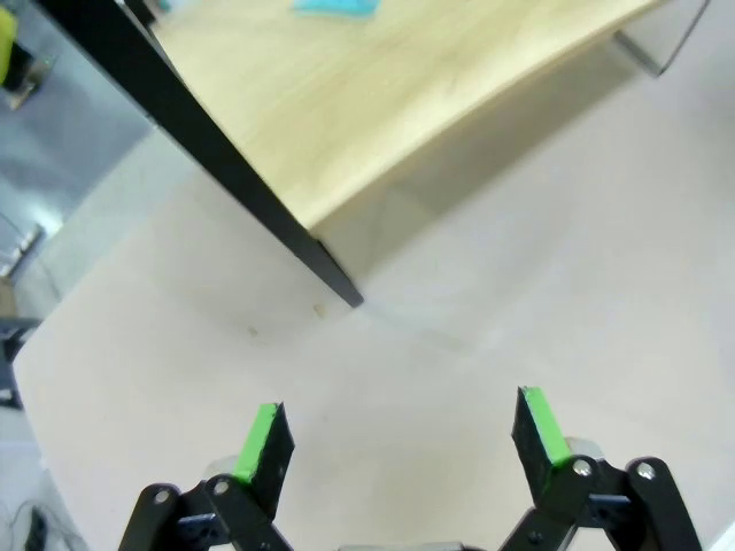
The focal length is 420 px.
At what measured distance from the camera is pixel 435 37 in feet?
0.60

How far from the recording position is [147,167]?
1486mm

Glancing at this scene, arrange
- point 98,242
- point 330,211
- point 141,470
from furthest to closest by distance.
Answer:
point 98,242 → point 141,470 → point 330,211

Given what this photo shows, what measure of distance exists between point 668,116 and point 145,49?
0.45 meters

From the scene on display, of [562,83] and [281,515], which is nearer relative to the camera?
[281,515]

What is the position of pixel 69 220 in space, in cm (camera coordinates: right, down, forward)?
(-137.1, -27.6, 152.2)

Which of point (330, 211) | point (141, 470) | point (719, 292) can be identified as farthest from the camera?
point (141, 470)

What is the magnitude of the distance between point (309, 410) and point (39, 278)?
1903mm

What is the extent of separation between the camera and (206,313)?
345mm

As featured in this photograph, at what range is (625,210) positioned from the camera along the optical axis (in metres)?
0.31

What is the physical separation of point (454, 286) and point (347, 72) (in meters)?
0.19

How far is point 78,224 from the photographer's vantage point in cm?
150.6

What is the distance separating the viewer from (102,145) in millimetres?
1568

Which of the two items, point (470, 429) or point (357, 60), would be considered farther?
point (470, 429)

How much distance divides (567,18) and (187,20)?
0.753 ft

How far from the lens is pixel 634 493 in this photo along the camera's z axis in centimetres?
7.4

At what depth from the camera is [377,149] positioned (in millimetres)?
174

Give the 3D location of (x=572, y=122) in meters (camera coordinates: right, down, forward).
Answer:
(0.185, -0.148, 0.337)

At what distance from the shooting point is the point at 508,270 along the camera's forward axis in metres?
0.32

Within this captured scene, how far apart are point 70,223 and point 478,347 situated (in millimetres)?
1905

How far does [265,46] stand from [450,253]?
0.677 ft

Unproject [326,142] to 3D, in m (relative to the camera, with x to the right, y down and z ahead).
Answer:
(-0.020, -0.062, 0.178)

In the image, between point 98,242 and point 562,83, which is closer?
point 562,83
